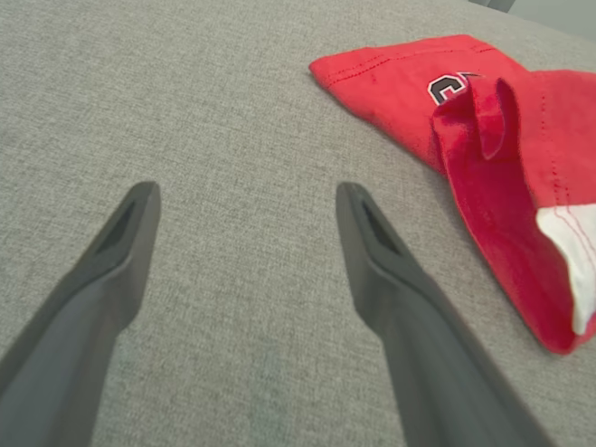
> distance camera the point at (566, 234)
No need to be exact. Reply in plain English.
Its depth is about 168 mm.
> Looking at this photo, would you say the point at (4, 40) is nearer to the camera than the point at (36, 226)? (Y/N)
N
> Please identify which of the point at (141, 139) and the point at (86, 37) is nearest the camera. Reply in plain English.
That's the point at (141, 139).
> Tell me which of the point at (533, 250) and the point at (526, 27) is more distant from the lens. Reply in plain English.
The point at (526, 27) is farther.
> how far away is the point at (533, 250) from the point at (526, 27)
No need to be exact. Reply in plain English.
Roughly 284 mm in a straight line.
